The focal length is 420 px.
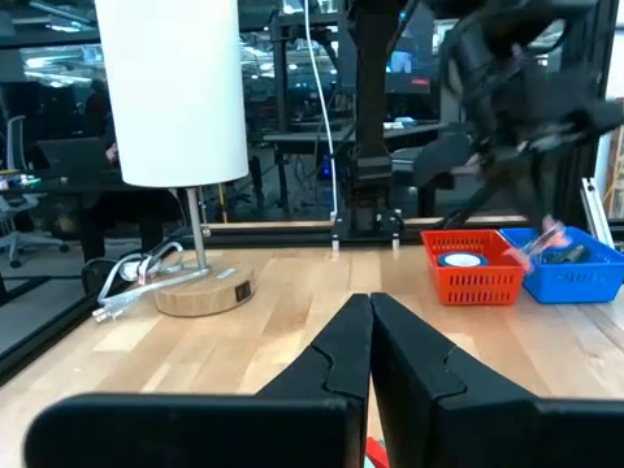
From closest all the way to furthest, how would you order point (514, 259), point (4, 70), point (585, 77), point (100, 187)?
point (585, 77), point (514, 259), point (100, 187), point (4, 70)

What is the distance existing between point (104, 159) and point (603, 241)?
2.050 metres

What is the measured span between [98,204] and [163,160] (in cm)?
197.6

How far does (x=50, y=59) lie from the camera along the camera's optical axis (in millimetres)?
3540

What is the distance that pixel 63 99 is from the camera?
3615mm

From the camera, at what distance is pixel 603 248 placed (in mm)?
550

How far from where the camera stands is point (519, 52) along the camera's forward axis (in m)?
0.369

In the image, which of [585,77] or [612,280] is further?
[612,280]

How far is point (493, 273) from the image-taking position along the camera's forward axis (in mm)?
508

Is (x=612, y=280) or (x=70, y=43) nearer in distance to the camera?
(x=612, y=280)

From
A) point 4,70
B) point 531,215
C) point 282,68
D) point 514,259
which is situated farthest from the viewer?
point 4,70

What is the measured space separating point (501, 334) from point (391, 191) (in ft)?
1.160

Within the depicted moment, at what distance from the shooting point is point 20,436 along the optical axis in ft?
1.164

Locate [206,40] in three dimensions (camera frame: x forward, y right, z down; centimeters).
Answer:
(45.7, -11.4, -20.8)

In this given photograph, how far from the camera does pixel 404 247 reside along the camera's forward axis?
74.1 centimetres

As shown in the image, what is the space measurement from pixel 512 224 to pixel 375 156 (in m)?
0.304

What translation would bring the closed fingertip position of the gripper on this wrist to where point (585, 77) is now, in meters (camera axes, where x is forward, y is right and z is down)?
(0.234, 0.216, -0.152)

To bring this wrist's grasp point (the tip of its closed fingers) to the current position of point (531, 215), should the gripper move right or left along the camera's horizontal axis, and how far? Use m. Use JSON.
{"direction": "right", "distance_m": 0.191}

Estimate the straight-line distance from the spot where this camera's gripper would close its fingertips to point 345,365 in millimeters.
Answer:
44

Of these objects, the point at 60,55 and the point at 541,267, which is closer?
the point at 541,267

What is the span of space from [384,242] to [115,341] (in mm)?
463

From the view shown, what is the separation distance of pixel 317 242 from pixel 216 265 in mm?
225

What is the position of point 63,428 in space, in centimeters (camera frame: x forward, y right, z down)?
(3.6, -2.1, 1.7)

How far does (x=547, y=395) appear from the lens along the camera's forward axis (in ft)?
1.154

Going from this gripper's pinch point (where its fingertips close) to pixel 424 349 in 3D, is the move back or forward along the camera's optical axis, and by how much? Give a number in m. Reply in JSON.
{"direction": "back", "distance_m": 0.037}

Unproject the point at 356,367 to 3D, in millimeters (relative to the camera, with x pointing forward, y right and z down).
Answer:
(66, 7, 21)

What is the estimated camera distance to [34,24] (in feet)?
11.398
